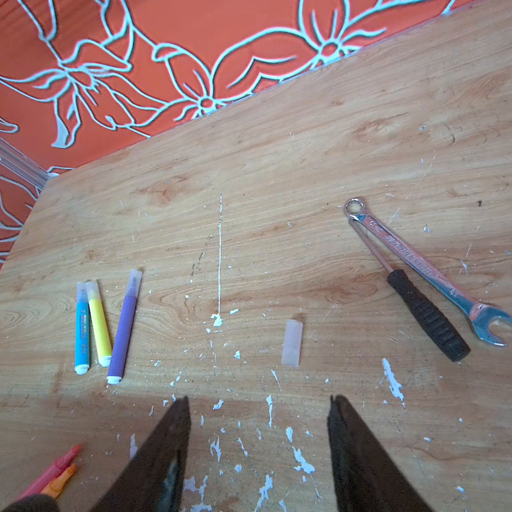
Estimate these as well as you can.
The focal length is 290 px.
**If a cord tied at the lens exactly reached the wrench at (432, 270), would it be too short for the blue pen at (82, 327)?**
Yes

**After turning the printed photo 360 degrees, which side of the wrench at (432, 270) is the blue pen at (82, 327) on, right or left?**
Left

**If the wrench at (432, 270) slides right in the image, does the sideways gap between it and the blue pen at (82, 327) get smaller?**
No

